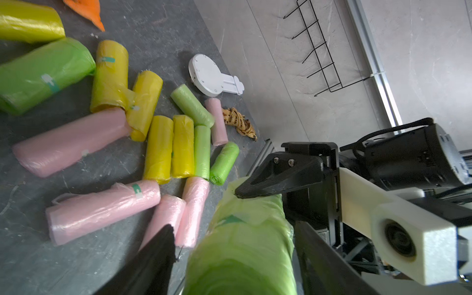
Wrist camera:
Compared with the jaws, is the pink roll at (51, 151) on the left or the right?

I'd say left.

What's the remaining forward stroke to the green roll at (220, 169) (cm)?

31.2 cm in the pointing direction.

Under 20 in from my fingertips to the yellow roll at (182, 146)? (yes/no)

yes

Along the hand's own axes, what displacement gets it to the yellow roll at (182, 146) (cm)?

You'd move 11.8 cm left, 8.9 cm down and 26.2 cm forward.

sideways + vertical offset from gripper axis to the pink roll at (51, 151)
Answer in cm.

In the gripper's frame, pointing the fingers straight at the pink roll at (51, 151) calls for a shift of 24.4 cm left and 2.2 cm down.

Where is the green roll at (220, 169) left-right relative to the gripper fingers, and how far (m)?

Something like 0.042 m left.

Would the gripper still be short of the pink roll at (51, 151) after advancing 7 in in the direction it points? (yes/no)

no

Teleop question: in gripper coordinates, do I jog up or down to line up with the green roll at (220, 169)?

To aim directly at the green roll at (220, 169), the end effector must shift, in its own frame, down.

